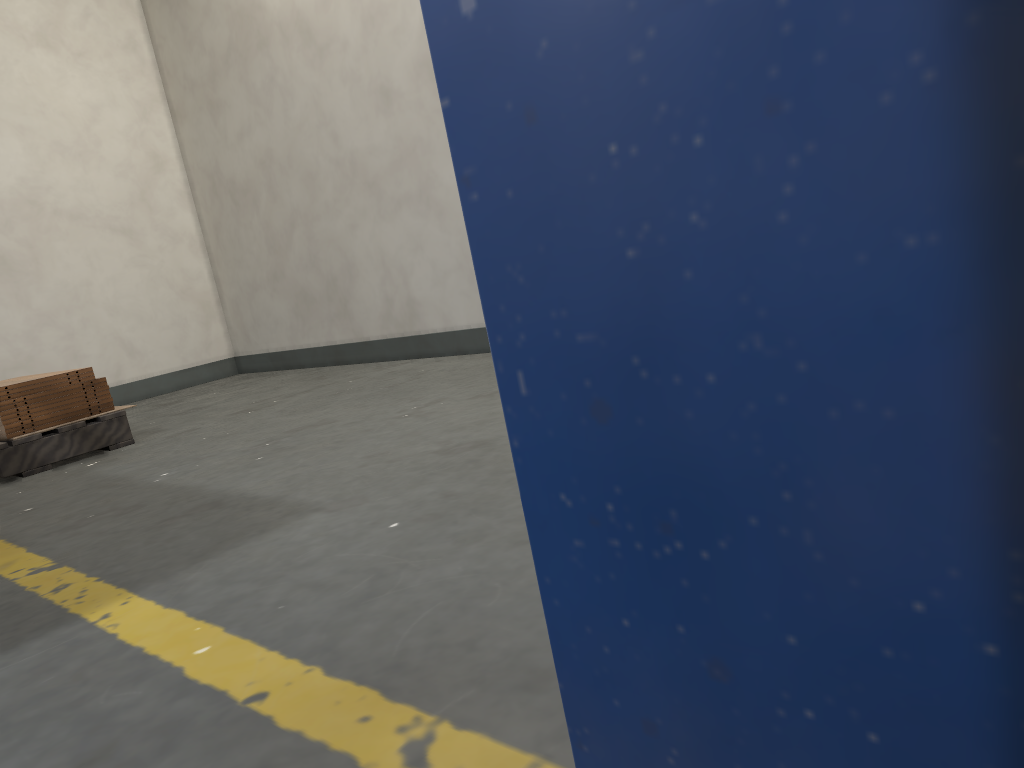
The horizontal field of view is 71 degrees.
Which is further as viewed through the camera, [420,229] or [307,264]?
[307,264]

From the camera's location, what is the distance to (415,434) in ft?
6.15

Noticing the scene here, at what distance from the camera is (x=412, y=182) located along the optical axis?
3.32 m

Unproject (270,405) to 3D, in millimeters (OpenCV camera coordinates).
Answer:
(-1005, 89, 2974)

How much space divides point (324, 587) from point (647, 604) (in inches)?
28.75

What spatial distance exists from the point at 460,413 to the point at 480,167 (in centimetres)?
166.9

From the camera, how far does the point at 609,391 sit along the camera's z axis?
1.188 ft

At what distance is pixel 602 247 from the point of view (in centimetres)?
34.3

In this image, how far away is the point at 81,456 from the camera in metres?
2.62

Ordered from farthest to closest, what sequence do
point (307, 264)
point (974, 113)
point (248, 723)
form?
1. point (307, 264)
2. point (248, 723)
3. point (974, 113)

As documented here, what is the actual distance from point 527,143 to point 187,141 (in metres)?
4.82

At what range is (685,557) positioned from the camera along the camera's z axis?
1.176 feet

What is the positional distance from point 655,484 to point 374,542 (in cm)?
86.3

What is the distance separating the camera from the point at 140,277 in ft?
14.32

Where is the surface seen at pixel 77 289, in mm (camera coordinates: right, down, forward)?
(-2494, -542, 4103)

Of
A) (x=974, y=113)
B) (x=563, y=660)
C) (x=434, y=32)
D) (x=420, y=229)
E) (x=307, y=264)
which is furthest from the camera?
(x=307, y=264)

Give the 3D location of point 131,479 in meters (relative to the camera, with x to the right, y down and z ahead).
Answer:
(-1.078, 0.271, 2.026)

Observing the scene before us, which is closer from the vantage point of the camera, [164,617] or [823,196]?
[823,196]

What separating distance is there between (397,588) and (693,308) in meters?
0.74

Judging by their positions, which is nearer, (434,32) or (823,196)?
(823,196)

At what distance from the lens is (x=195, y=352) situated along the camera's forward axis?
15.097 feet

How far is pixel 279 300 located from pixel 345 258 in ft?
2.42

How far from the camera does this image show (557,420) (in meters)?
0.39
